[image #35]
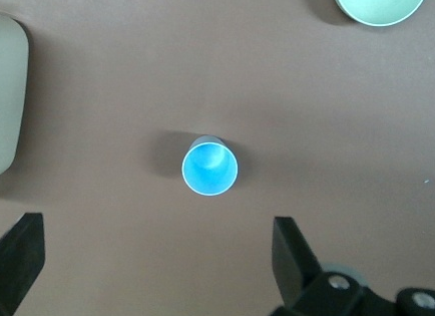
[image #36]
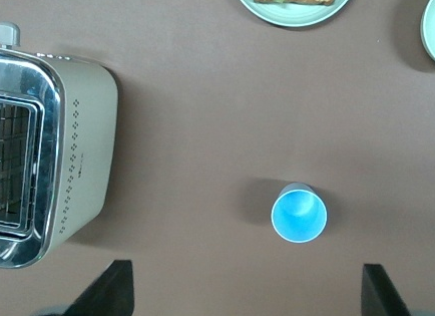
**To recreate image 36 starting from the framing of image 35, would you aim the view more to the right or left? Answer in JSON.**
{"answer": "left"}

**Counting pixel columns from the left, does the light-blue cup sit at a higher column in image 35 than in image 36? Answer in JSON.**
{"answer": "no"}

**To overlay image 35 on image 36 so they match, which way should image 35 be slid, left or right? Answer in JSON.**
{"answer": "right"}

